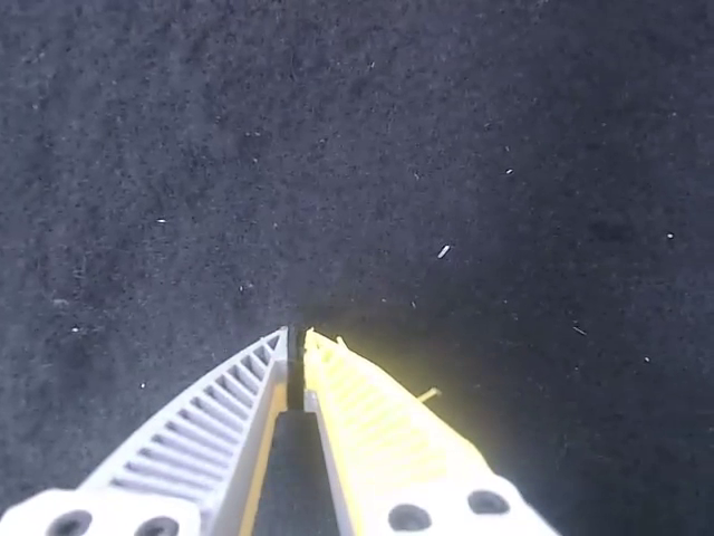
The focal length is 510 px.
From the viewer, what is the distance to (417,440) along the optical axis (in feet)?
0.286

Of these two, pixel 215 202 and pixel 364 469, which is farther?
pixel 215 202

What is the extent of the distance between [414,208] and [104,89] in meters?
0.092

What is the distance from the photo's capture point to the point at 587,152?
0.138 m

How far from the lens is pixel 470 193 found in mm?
138

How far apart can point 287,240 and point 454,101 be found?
0.196 ft

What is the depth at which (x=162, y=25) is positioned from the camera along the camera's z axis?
142 mm

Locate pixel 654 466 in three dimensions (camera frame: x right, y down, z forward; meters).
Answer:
(0.080, 0.053, 0.132)

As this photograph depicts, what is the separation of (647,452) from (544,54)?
0.110 meters

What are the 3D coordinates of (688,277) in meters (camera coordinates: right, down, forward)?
(0.091, 0.004, 0.135)

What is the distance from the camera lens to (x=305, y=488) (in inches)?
5.18

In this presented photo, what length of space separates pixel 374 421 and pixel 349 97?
0.289 ft

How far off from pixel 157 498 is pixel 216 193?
8.5 cm

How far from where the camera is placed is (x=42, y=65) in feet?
0.464

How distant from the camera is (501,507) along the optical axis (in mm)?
75

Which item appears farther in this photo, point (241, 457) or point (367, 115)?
point (367, 115)

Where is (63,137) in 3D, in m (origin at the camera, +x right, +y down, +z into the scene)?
(-0.078, -0.034, 0.140)

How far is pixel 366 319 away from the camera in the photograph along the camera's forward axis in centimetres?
13.6

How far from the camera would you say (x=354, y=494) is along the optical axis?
77 millimetres

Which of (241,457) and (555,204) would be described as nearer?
(241,457)
